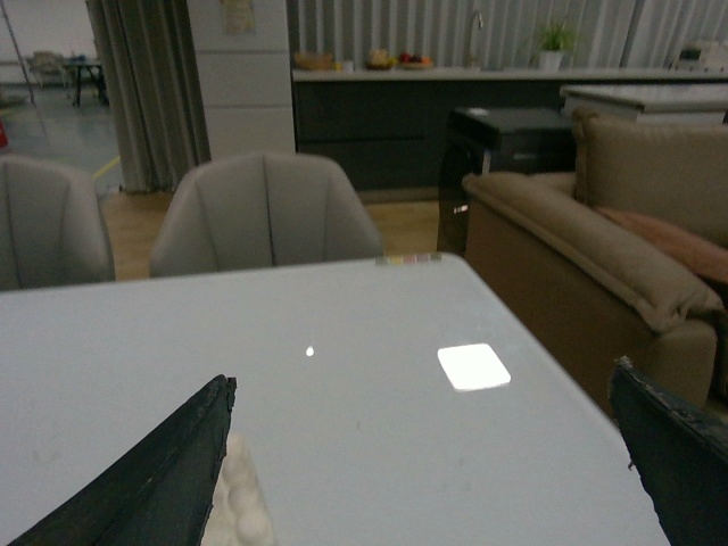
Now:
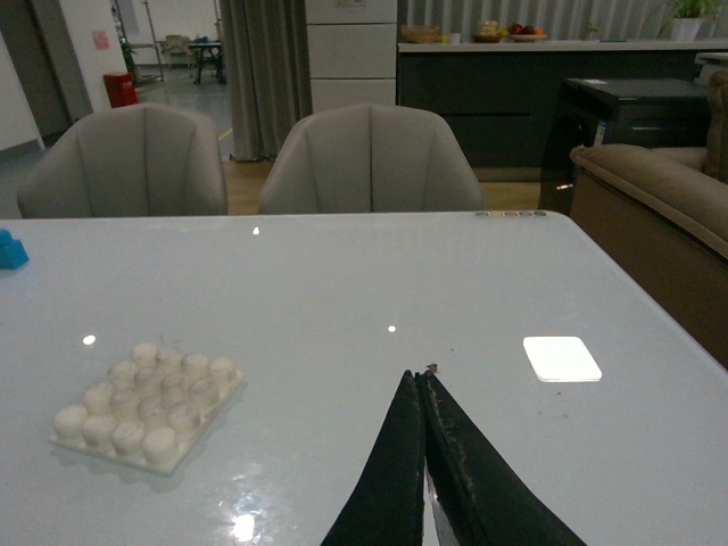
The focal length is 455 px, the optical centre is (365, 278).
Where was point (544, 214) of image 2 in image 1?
[439, 258]
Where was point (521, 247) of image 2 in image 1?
[420, 296]
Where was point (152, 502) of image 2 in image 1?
out of view
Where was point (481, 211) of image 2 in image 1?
[381, 257]
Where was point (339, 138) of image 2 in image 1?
[233, 188]
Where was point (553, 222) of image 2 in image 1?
[446, 267]
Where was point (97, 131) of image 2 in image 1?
out of view
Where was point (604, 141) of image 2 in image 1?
[490, 169]
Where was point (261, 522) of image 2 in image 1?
out of view
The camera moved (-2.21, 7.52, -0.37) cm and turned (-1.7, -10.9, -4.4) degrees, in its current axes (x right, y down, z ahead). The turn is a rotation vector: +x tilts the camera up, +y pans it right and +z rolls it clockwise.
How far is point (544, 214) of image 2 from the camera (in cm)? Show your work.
Same point in image 1: (439, 258)
Lens distortion: small
Without the rotation = (439, 258) rotated by (1.7, 10.9, 4.4) degrees = (534, 253)
Shift in y = 253 − 214 = 39 px
Pixels from centre = 253 − 278 = -25 px
Depth = (focal length × move down − pixels from centre × move ahead) / shift = (455 × 7.52 − (-25) × (-0.37)) / 39 = (3421.6 − 9.25) / 39 = 3412.35 / 39 = 87.5 cm
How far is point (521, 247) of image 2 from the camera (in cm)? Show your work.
Same point in image 1: (420, 296)
Lens distortion: small
Without the rotation = (420, 296) rotated by (1.7, 10.9, 4.4) degrees = (510, 291)
Shift in y = 291 − 247 = 44 px
Pixels from centre = 291 − 278 = 13 px
Depth = (focal length × move down − pixels from centre × move ahead) / shift = (455 × 7.52 − 13 × (-0.37)) / 44 = (3421.6 − (-4.81)) / 44 = 3426.41 / 44 = 77.9 cm
